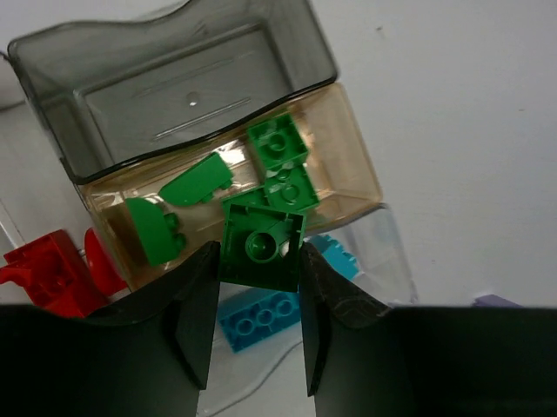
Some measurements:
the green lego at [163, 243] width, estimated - 1.1 inches
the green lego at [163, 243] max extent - 1.6 inches
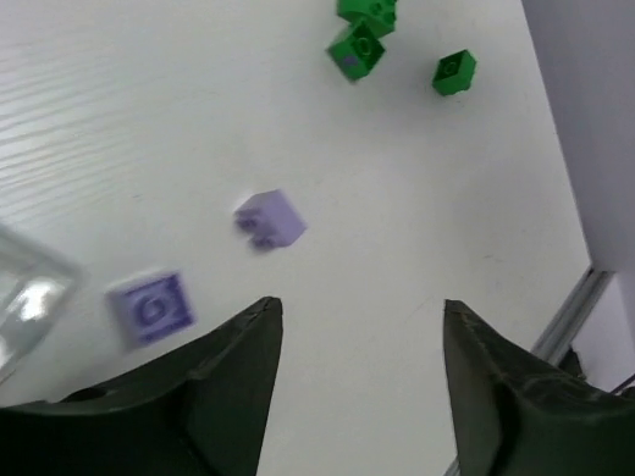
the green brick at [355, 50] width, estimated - 1.5 inches
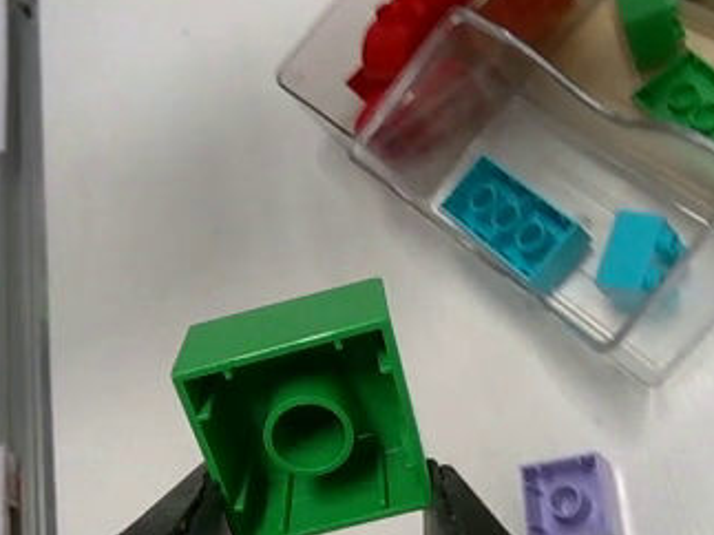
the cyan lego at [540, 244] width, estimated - 1.3 inches
